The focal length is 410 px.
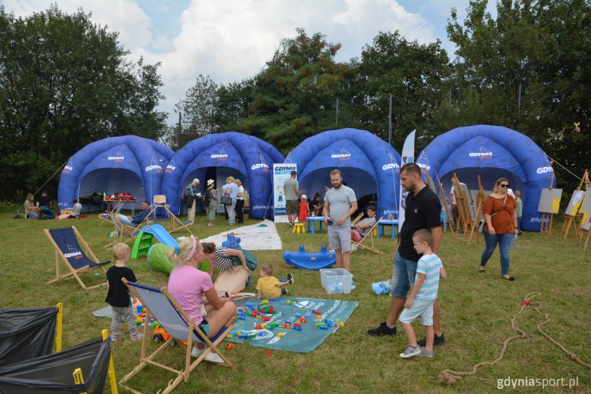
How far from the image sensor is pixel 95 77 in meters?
22.6

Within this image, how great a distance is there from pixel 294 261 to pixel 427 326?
3.63m

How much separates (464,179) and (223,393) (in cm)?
1438

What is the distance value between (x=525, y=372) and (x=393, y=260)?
444cm

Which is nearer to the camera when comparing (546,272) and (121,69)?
(546,272)

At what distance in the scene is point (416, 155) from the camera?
24.4 m

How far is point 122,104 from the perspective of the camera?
25359mm

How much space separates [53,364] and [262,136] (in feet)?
80.3

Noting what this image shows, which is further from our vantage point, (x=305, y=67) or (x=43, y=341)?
(x=305, y=67)

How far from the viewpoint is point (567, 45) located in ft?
57.0

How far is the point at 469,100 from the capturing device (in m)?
17.9

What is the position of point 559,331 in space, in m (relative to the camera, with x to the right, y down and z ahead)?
(2.76, 1.41, 4.31)

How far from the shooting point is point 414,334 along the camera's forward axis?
3.66 meters

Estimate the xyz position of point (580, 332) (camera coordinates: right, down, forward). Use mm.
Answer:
(2964, 1409, 4297)

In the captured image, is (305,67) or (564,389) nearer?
(564,389)

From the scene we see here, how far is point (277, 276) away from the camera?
679cm

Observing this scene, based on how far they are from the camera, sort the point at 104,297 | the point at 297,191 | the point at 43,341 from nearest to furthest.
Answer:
the point at 43,341 → the point at 104,297 → the point at 297,191

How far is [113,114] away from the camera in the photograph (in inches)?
950

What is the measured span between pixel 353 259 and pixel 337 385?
15.7 ft

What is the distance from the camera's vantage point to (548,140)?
17.8 meters

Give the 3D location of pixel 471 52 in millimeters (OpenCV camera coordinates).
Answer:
(8313, -6796, 19500)

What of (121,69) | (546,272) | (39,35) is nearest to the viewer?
(546,272)

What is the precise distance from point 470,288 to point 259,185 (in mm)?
9840
